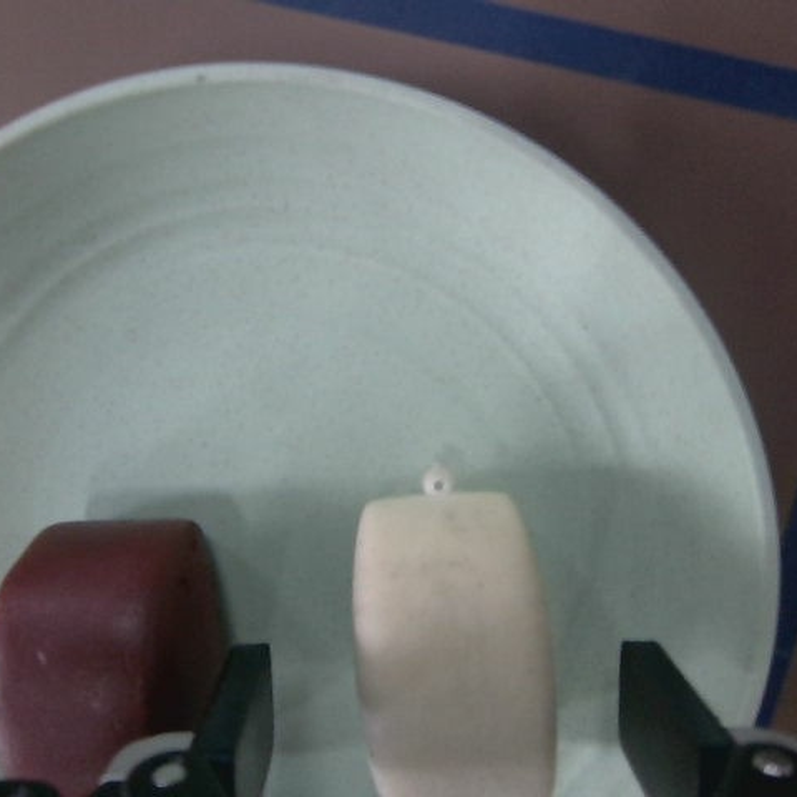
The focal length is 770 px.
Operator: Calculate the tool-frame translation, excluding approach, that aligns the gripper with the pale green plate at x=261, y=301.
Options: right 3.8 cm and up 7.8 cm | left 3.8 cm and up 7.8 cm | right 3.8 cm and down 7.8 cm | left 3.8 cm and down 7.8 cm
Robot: left 3.8 cm and up 7.8 cm
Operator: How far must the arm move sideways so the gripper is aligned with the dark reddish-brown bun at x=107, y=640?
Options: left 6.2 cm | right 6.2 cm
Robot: left 6.2 cm
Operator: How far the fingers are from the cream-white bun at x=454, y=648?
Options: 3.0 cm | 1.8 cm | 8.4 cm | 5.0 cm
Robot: 3.0 cm
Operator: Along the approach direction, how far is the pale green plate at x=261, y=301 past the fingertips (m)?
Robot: 0.011 m
